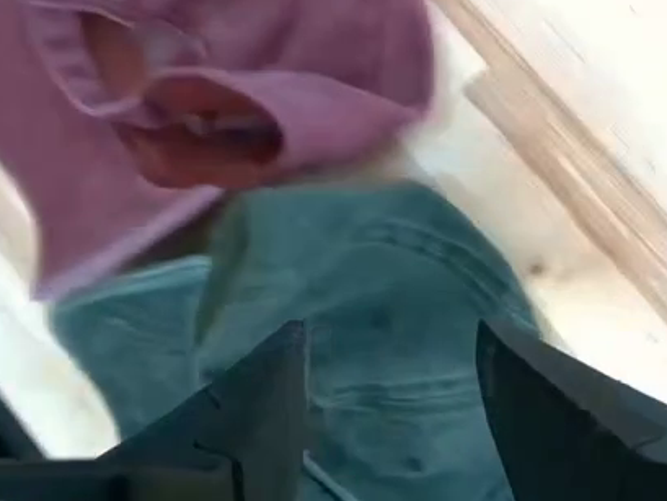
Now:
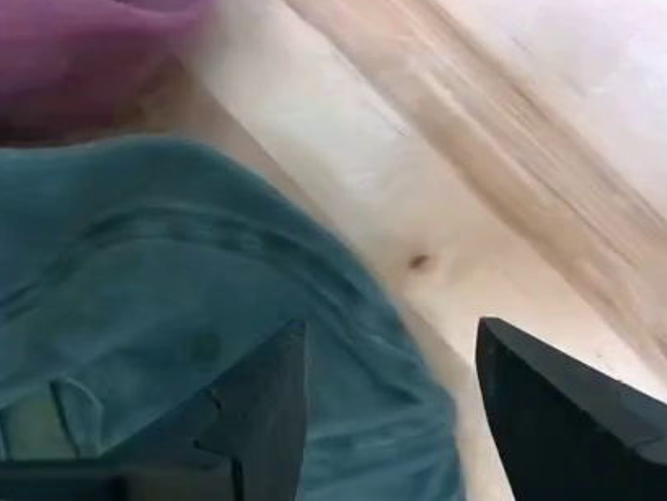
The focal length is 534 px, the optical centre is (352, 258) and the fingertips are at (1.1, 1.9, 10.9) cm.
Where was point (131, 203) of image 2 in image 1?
[372, 220]
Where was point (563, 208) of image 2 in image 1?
[637, 240]
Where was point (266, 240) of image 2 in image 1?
[447, 248]
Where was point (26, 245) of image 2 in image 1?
[305, 242]
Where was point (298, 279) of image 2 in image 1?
[463, 275]
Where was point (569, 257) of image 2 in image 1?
[639, 273]
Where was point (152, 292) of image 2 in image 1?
[360, 276]
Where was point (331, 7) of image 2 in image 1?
[497, 104]
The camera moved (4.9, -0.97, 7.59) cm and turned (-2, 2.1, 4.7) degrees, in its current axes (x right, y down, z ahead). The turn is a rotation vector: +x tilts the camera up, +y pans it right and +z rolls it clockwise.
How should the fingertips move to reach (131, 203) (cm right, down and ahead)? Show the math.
Match in image 1: (372, 220)
Lens distortion: small
Corrected for the turn = (372, 220) rotated by (2, -2.1, -4.7) degrees = (349, 201)
Disparity in x = 349 - 131 = 218 px
Pixels from centre = 349 - 352 = -3 px
Depth = (focal length * move right - pixels from centre * move ahead) / disparity = (534 * 4.9 - (-3) * 7.59) / 218 = (2616.6 - (-22.77)) / 218 = 2639.37 / 218 = 12.1 cm
Right of the camera = (x - centre x) * depth / focal length = (131 - 352) * 12.1 / 534 = -5.0 cm
Down from the camera = (y - centre y) * depth / focal length = (203 - 258) * 12.1 / 534 = -1.2 cm
From the fingertips = (right, down, depth) - fingertips = (-5.0, -1.2, 12.1) - (1.1, 1.9, 10.9) = (-6.1, -3.1, 1.2) cm
If I closed now, would that point be between the fingertips? no
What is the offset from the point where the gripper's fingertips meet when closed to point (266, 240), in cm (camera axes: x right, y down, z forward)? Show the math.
Match in image 1: (447, 248)
Lens distortion: small
Corrected for the turn = (447, 248) rotated by (2, -2.1, -4.7) degrees = (425, 223)
Disparity in x = 425 - 266 = 159 px
Pixels from centre = 425 - 352 = 73 px
Depth = (focal length * move right - pixels from centre * move ahead) / disparity = (534 * 4.9 - 73 * 7.59) / 159 = (2616.6 - 554.07) / 159 = 2062.53 / 159 = 13.0 cm
Right of the camera = (x - centre x) * depth / focal length = (266 - 352) * 13.0 / 534 = -2.1 cm
Down from the camera = (y - centre y) * depth / focal length = (240 - 258) * 13.0 / 534 = -0.4 cm
From the fingertips = (right, down, depth) - fingertips = (-2.1, -0.4, 13.0) - (1.1, 1.9, 10.9) = (-3.2, -2.3, 2.1) cm
If I closed now, would that point be between the fingertips? no
